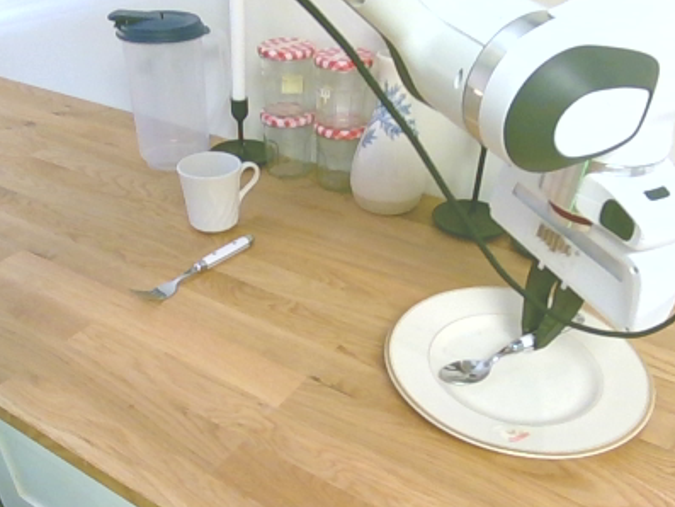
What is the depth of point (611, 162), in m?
0.482
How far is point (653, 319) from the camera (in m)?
0.513
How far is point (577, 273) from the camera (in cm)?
56.1
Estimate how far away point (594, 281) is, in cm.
54.5
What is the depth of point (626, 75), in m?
0.399
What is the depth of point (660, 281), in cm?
49.1
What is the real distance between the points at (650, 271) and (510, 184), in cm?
16.9
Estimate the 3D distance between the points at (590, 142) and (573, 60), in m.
0.056
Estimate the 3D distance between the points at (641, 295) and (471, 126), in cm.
18.2
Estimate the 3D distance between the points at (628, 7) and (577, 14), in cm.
3.0
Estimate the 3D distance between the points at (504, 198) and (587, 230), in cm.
10.4
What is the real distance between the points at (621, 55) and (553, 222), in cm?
18.8
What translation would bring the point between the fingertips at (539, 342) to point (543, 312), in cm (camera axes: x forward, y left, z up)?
-2.8, 0.7, 2.9
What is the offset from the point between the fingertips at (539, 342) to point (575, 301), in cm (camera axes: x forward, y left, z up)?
-6.3, -0.9, 3.7
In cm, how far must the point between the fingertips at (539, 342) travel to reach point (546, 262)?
9.4
